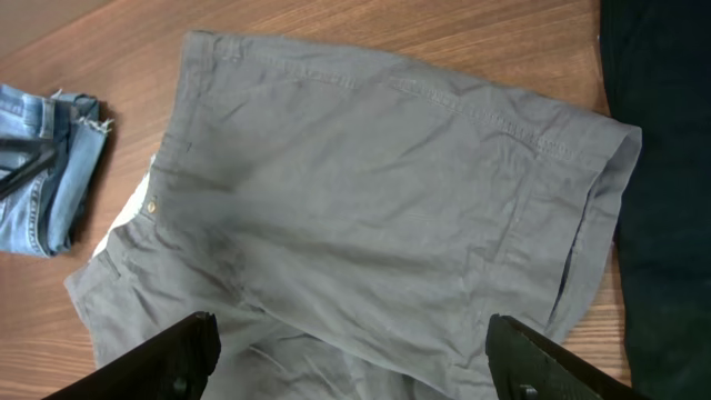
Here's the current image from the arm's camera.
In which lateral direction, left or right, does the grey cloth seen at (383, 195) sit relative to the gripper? From what I can see, right.
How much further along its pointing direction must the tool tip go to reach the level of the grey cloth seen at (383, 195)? 25.6 cm.
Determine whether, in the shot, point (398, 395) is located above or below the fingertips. In the shot, point (398, 395) is below the fingertips.
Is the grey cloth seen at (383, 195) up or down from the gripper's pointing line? You'd move down.
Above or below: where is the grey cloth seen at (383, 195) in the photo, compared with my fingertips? The grey cloth seen at (383, 195) appears above the fingertips in the photo.
